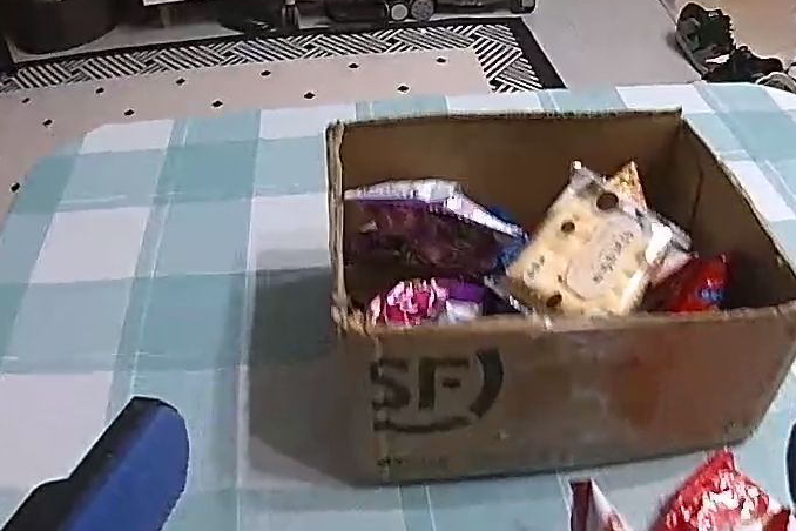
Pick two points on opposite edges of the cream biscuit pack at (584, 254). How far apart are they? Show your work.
Actual size: about 6.9 cm
Edge pixels: (540, 226), (643, 293)
Size in pixels = sqrt((643 - 540)^2 + (293 - 226)^2) = 123 px
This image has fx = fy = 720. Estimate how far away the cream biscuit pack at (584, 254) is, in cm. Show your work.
Depth = focal length * actual size / size in pixels = 720 * 6.9 / 123 = 40.4 cm
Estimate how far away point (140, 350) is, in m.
0.434
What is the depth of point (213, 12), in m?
2.074
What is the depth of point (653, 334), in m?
0.318
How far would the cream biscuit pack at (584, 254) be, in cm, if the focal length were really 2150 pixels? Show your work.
Depth = focal length * actual size / size in pixels = 2150 * 6.9 / 123 = 120.6 cm
